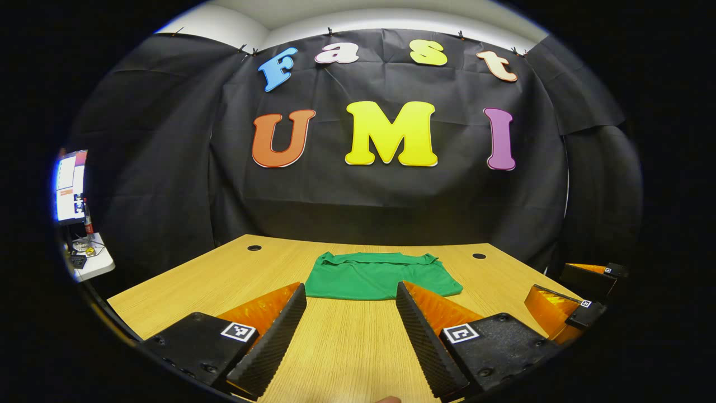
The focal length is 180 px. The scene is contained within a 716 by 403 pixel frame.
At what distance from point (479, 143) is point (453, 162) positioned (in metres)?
0.152

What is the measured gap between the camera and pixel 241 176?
2.143ft

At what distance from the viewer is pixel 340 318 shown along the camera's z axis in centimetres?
26.9

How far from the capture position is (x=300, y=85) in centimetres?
61.4

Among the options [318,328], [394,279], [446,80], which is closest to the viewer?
[318,328]

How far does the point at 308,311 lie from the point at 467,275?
421 millimetres

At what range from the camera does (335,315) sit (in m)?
0.276

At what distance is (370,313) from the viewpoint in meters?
0.285

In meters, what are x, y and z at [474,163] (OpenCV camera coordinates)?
(0.440, -0.172, 0.560)

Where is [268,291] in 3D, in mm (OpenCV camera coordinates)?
(-200, 224, 321)

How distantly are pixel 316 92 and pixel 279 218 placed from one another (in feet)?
2.057

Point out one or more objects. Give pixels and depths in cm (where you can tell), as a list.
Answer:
- desk [341, 347]
- lit screen [71, 184]
- small white side table [92, 258]
- shirt [383, 275]: 43.5 cm

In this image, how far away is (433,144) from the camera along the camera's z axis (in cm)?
58.2

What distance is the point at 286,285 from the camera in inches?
14.23

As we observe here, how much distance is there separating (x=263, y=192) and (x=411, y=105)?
27.65 inches

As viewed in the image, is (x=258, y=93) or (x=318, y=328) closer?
(x=318, y=328)

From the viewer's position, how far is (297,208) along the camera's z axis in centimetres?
66.4

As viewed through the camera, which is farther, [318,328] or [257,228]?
[257,228]
